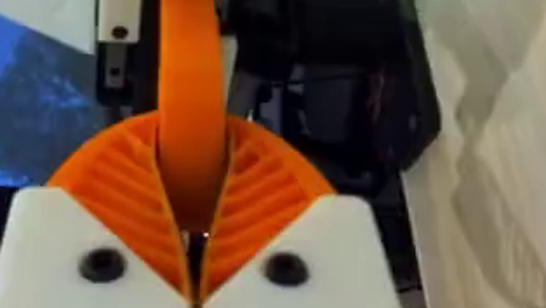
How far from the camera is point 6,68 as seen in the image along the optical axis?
1820 mm

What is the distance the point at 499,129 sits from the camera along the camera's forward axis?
330 mm

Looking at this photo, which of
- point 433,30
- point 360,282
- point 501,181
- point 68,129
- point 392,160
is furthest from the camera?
point 68,129

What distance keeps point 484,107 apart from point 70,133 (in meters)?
1.608

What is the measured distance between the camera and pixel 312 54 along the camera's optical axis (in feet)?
1.365

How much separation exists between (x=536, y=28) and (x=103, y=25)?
0.635 feet

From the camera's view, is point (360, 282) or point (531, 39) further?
point (531, 39)

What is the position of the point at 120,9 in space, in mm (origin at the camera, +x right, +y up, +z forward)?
(-67, 63, 270)

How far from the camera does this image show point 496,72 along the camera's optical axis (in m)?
0.331

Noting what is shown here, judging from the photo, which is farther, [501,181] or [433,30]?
[433,30]

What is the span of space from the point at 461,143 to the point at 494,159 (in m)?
0.035

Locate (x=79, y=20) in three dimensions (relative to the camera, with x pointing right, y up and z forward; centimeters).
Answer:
(-9.5, 6.6, 30.0)

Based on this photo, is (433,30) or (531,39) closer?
(531,39)

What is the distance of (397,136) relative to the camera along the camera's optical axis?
42.9 cm

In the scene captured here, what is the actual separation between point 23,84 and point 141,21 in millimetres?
1693

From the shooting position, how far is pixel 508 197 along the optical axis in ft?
1.060

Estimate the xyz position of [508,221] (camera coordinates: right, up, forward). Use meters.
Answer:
(0.109, -0.031, 0.324)

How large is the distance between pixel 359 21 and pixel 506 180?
0.465ft

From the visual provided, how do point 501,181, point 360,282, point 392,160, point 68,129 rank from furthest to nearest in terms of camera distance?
1. point 68,129
2. point 392,160
3. point 501,181
4. point 360,282

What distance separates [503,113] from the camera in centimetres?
32.7

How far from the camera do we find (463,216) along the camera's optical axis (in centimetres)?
36.8

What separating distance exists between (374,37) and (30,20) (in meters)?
0.218

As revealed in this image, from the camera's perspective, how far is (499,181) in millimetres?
332
